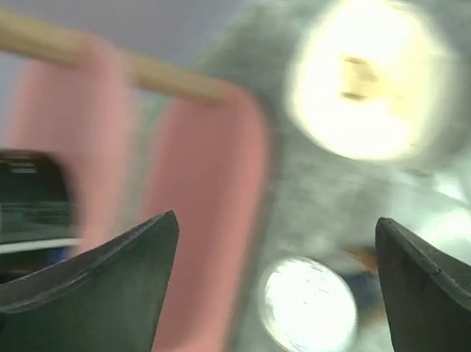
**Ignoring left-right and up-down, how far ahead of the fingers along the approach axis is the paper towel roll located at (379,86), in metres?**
It's 0.132 m.

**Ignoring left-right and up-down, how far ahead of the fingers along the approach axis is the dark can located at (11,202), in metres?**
It's 0.078 m.

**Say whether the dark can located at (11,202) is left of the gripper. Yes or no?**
yes

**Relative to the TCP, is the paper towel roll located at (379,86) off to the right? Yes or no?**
yes

